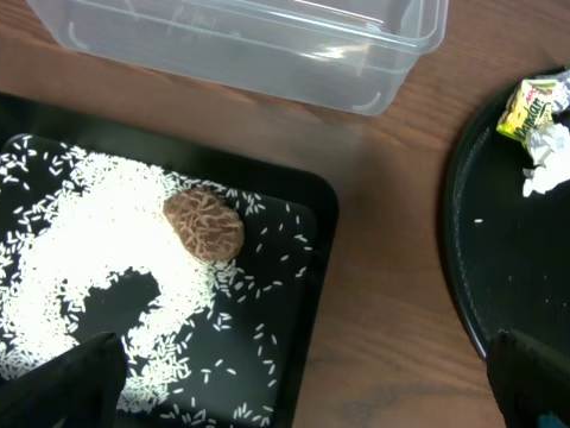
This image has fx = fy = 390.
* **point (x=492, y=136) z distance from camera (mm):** 327
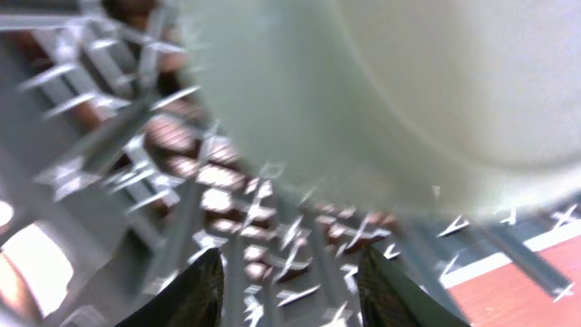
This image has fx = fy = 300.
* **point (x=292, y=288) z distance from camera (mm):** 241
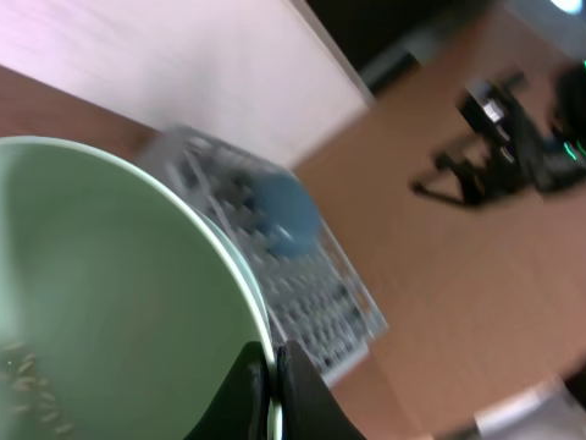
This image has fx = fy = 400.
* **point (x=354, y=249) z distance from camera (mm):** 1131
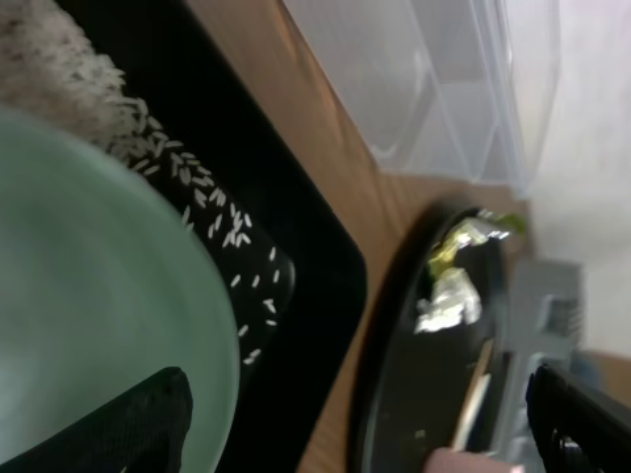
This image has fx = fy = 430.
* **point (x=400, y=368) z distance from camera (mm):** 350
